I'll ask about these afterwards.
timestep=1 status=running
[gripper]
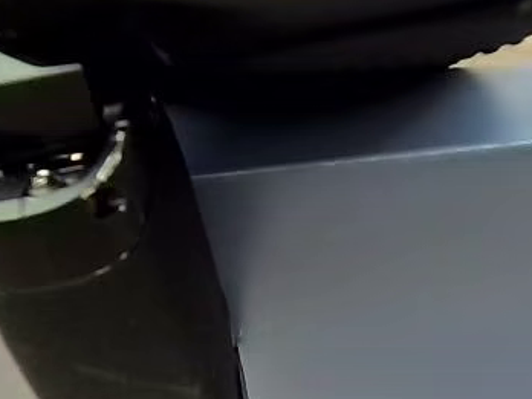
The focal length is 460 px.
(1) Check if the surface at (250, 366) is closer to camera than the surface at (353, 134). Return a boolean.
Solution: False
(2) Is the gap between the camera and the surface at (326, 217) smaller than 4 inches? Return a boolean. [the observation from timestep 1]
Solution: True
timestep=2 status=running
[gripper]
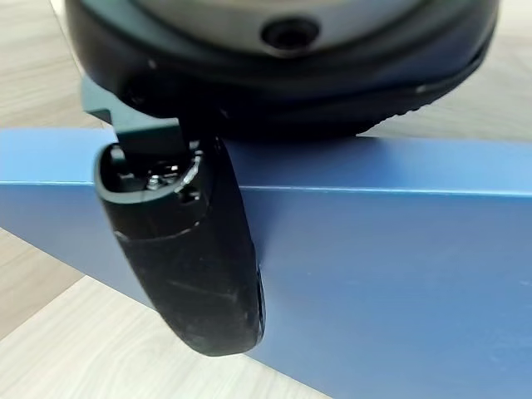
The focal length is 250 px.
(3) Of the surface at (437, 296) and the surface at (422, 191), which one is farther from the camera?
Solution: The surface at (437, 296)
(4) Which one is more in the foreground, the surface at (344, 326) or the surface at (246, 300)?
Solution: The surface at (246, 300)
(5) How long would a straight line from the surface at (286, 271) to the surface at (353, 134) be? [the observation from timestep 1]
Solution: About 1.1 inches
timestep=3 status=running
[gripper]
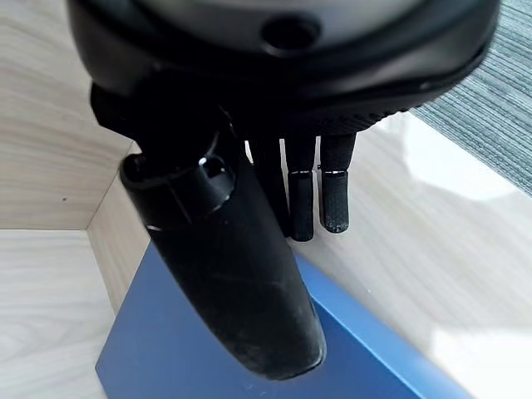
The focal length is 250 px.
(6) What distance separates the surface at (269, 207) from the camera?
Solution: About 2.7 inches
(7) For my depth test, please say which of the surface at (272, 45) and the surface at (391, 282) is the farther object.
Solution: The surface at (391, 282)
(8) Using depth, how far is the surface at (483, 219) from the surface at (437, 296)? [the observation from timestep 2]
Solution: About 1.5 inches
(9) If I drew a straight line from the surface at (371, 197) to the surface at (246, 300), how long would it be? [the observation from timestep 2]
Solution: About 1.9 inches
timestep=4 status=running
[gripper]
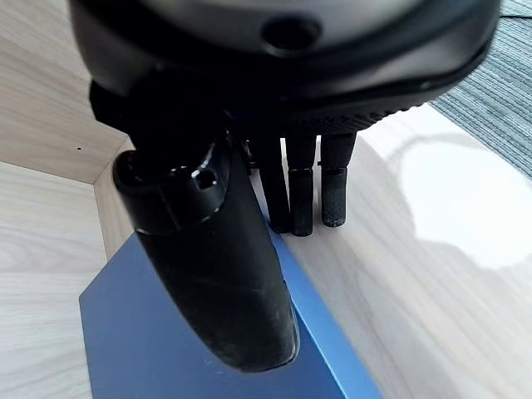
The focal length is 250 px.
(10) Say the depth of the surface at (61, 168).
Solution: About 14.3 inches
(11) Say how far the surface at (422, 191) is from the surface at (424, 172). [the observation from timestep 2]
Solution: About 0.3 inches
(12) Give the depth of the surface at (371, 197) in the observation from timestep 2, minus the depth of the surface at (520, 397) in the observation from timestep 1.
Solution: -1.3 inches
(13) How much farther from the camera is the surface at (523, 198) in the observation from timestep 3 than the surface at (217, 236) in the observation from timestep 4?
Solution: 2.5 inches
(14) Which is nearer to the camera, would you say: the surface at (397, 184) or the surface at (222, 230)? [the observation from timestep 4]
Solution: The surface at (222, 230)
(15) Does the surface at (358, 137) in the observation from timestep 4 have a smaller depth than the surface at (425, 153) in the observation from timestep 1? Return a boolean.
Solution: False
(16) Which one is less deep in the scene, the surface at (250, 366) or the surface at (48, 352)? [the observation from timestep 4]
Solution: The surface at (250, 366)
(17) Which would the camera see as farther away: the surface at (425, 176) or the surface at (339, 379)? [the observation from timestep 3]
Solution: The surface at (425, 176)
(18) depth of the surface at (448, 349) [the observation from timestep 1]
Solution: About 3.7 inches
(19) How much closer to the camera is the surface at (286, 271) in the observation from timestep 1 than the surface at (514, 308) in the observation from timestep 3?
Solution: 1.5 inches
